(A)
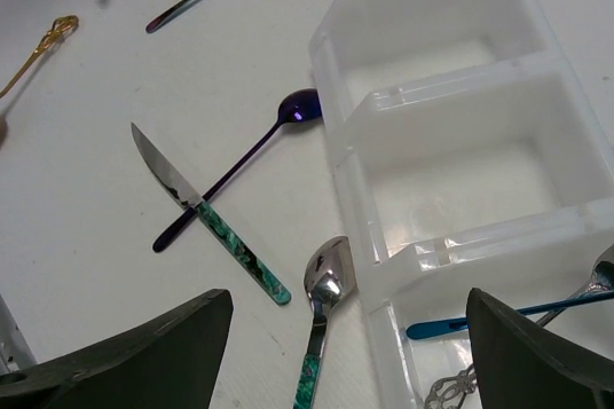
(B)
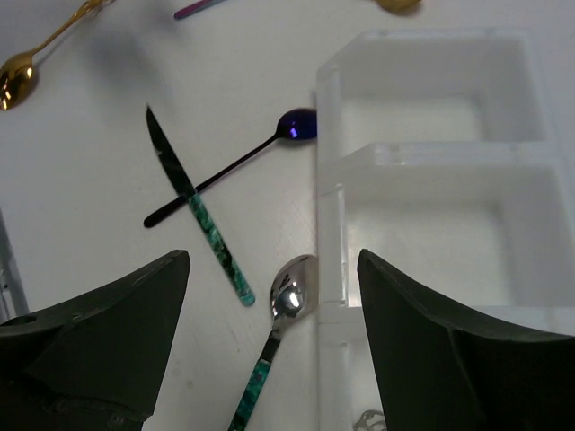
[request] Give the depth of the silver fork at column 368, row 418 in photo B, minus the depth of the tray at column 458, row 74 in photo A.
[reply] -4.2 centimeters
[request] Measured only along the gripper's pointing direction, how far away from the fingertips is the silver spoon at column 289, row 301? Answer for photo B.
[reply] 5.7 centimeters
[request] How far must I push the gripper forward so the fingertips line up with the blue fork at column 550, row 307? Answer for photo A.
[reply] 6.7 centimeters
